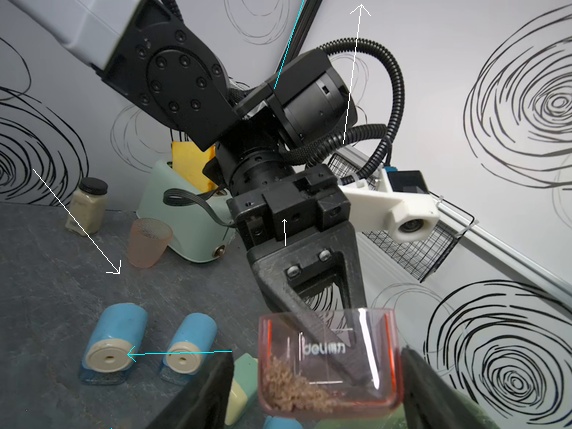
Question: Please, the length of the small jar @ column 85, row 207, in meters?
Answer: 0.113 meters

